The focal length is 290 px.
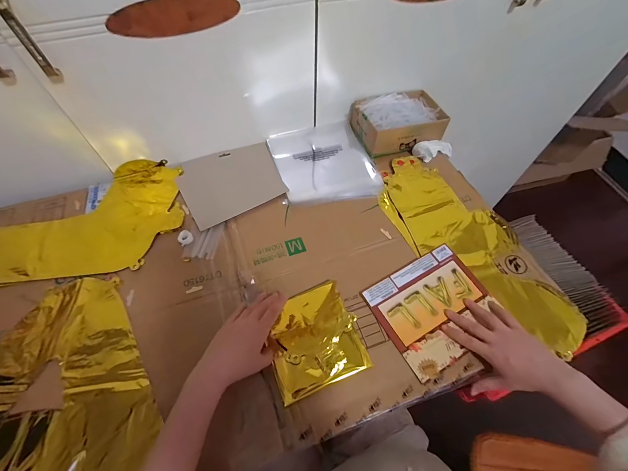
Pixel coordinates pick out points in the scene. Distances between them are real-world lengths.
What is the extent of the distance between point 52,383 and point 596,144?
6.518 feet

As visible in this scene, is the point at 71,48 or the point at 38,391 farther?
the point at 71,48

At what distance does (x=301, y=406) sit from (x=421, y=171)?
1.736ft

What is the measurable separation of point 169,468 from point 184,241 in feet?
1.135

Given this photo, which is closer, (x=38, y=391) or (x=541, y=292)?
(x=38, y=391)

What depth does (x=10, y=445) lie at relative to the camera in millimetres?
389

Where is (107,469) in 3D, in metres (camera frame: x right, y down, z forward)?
(-0.263, 0.300, 0.375)

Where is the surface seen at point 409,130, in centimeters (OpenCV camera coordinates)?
(21.5, -23.5, 65.8)

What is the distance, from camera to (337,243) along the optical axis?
0.566 metres

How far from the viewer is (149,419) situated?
15.84 inches

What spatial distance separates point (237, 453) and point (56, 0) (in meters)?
0.752

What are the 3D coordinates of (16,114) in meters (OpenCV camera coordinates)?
(-0.558, -0.226, 0.551)

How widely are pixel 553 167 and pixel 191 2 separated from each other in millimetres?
1687

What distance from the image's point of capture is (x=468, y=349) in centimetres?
45.4

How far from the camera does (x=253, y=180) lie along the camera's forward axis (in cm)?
67.3

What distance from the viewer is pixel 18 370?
429 millimetres

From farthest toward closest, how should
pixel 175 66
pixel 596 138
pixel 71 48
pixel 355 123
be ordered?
pixel 596 138
pixel 355 123
pixel 175 66
pixel 71 48

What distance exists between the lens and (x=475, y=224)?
1.920 ft

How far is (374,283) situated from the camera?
514mm

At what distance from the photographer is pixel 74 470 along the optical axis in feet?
1.228

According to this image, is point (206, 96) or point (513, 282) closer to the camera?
point (513, 282)

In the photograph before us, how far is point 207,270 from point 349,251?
0.261m

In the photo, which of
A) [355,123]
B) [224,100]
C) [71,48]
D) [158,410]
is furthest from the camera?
[355,123]
